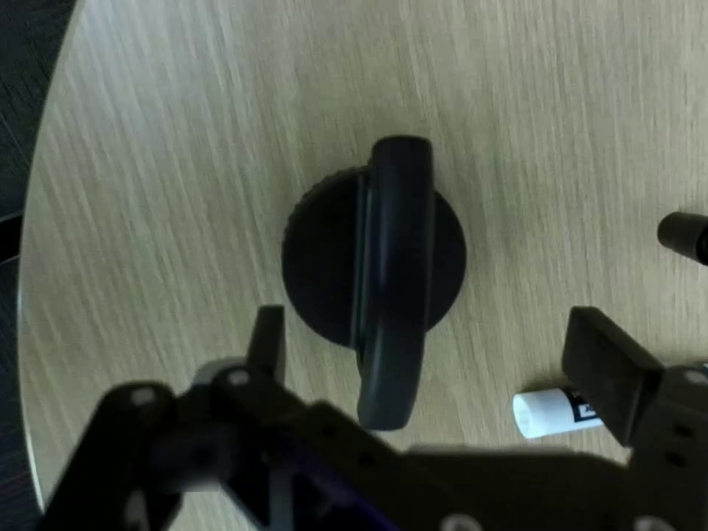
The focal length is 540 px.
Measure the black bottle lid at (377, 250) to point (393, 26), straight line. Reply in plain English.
The segment joining the black bottle lid at (377, 250) and point (393, 26) has a length of 9.1 cm.
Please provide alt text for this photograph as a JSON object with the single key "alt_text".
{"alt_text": "A black round object with a long raised bar across it rests on a pale wood-grain table, with dark gripper fingers in the foreground."}
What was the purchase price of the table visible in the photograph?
The price of the table cannot be determined from the photograph.
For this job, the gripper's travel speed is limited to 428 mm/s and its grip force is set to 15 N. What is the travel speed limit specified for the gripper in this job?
The gripper's travel speed is limited to 428 mm/s.
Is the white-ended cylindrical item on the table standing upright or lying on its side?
Lying on its side
